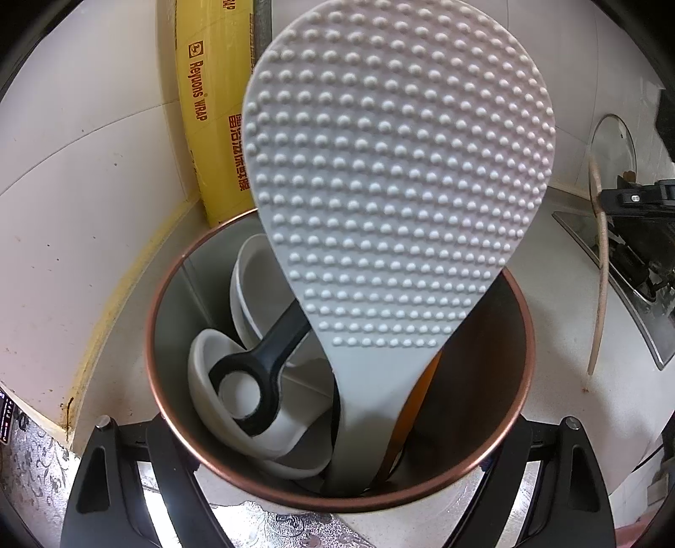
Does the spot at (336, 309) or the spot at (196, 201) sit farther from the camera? The spot at (196, 201).
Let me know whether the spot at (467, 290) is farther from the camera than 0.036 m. Yes.
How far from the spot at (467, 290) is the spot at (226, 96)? About 0.311 m.
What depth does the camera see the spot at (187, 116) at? About 0.204 m.
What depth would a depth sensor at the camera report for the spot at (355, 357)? About 0.067 m.
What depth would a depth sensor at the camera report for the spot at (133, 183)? About 0.182 m.
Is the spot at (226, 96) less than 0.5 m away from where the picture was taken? Yes.
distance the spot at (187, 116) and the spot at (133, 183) About 0.099 m.
